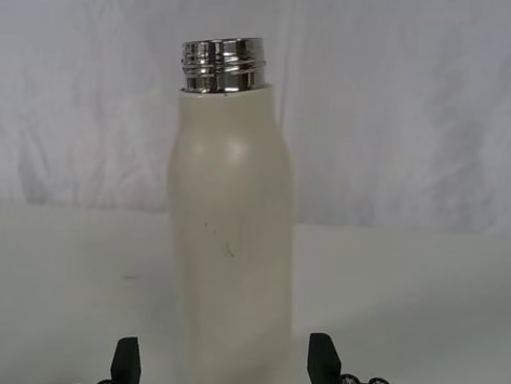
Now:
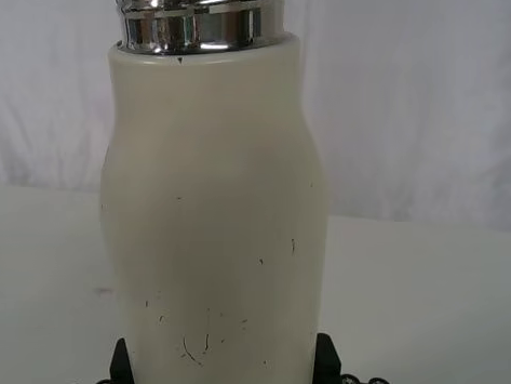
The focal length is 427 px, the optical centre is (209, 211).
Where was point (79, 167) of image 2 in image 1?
[93, 189]
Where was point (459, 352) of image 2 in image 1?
[401, 308]
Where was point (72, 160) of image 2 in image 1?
[87, 183]
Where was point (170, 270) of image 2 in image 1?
[223, 197]
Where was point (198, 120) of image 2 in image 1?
[240, 121]
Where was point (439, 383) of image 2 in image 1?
[385, 326]
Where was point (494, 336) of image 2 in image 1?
[426, 298]
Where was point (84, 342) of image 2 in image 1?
[119, 311]
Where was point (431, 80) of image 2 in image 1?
[380, 116]
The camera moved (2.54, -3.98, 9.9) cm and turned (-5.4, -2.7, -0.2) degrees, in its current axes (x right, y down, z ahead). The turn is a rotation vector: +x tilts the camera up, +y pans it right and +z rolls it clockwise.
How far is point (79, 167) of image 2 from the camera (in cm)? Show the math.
Match in image 1: (93, 189)
Lens distortion: small
Corrected for the turn = (93, 189) rotated by (5.4, 2.7, 0.2) degrees = (114, 148)
Parallax in x = 114 - 79 = 35 px
Pixels from centre = 114 - 209 = -95 px
Depth = (focal length × move right - pixels from centre × move ahead) / parallax = (427 × 2.54 - (-95) × 9.9) / 35 = (1084.58 - (-940.5)) / 35 = 2025.08 / 35 = 57.9 cm
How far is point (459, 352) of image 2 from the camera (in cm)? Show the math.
Match in image 1: (401, 308)
Lens distortion: small
Corrected for the turn = (401, 308) rotated by (5.4, 2.7, 0.2) degrees = (422, 269)
Parallax in y = 269 - 352 = -83 px
Pixels from centre = 269 - 211 = 58 px
Depth = (focal length × move down - pixels from centre × move ahead) / parallax = (427 × (-3.98) - 58 × 9.9) / (-83) = (-1699.46 - 574.2) / (-83) = -2273.66 / (-83) = 27.4 cm
